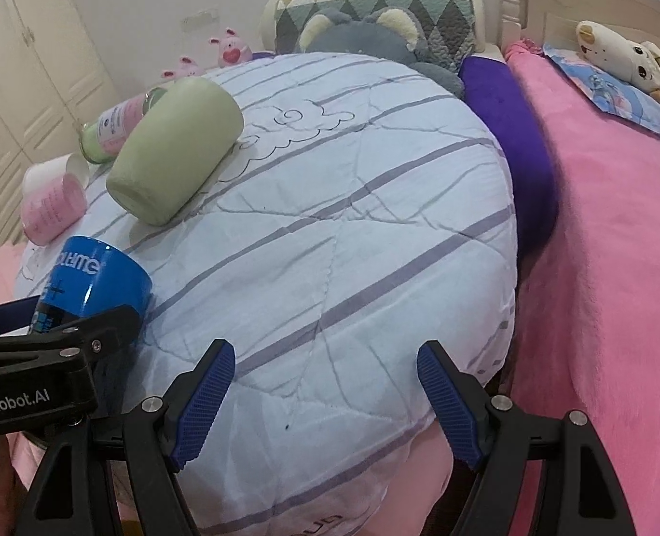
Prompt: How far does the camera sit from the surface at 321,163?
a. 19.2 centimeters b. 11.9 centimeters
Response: a. 19.2 centimeters

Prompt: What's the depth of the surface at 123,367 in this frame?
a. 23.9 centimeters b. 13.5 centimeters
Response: b. 13.5 centimeters

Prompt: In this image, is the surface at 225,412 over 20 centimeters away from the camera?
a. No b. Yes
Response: a. No

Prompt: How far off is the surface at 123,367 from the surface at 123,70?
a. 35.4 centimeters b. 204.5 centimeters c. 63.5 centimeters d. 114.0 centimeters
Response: b. 204.5 centimeters

